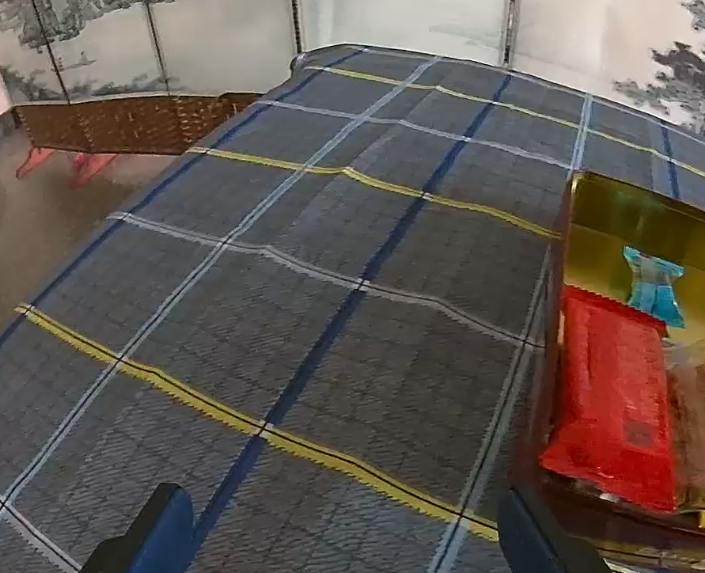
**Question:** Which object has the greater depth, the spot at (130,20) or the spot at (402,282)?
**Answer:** the spot at (130,20)

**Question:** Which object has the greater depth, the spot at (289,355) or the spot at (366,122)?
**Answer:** the spot at (366,122)

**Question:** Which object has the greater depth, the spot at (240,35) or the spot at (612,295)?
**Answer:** the spot at (240,35)

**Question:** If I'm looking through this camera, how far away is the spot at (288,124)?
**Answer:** roughly 45.6 cm

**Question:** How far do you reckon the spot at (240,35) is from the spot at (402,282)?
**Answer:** roughly 113.0 cm

